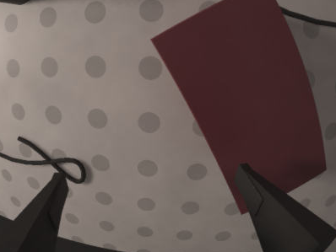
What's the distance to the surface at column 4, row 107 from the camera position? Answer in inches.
9.3 inches

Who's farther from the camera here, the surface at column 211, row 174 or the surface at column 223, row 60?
The surface at column 211, row 174

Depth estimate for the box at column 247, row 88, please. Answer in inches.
4.6 inches

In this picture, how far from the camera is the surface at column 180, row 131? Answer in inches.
9.3 inches

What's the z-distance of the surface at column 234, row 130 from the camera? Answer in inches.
5.0 inches

